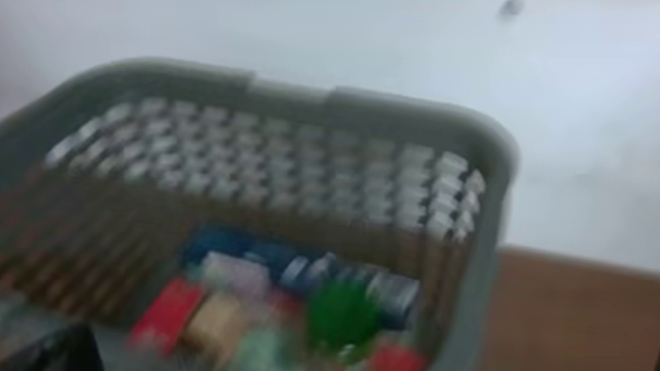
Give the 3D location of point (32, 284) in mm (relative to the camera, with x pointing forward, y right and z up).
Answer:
(527, -272, -89)

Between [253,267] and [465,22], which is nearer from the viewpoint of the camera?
[465,22]

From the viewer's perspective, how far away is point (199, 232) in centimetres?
62.6

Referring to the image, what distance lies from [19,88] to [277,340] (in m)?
0.60

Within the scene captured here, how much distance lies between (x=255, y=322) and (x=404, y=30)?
13.65 inches

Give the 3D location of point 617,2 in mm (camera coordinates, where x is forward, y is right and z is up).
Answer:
(478, 276, 175)

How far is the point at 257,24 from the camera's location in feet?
2.08

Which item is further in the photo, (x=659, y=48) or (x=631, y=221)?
(x=631, y=221)

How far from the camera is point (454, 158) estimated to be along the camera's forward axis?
480 mm

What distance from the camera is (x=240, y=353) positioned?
1.779ft

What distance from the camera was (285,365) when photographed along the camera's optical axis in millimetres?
532

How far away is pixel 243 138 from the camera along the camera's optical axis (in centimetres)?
57.4

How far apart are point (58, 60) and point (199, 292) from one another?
16.48 inches

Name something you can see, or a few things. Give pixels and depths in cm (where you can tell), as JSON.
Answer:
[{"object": "basket", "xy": [480, 189]}, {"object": "white wall", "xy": [654, 105], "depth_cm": 52.8}]

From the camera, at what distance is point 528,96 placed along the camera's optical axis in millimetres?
573

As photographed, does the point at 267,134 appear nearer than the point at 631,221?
Yes

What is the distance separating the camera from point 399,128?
1.602 feet

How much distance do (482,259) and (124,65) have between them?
1.411 ft
